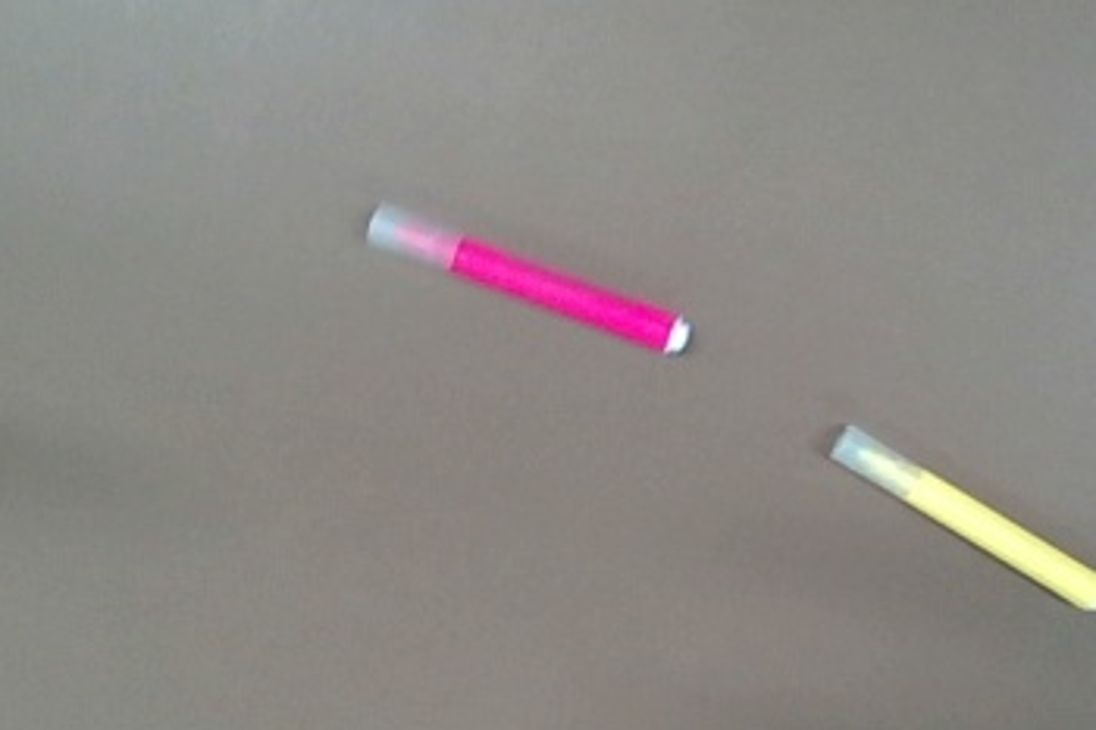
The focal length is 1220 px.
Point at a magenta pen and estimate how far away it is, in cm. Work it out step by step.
Location: (396, 230)
Opposite edges: (370, 221), (687, 339)
Span in the image = √((687 − 370)² + (339 − 221)²) = 338 px
Actual span ≈ 13.5 cm
Distance = focal length × actual span / span in the image = 1220 × 13.5 / 338 = 48.7 cm
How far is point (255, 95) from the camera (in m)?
0.476
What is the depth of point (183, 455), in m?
0.513
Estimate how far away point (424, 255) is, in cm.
48.7
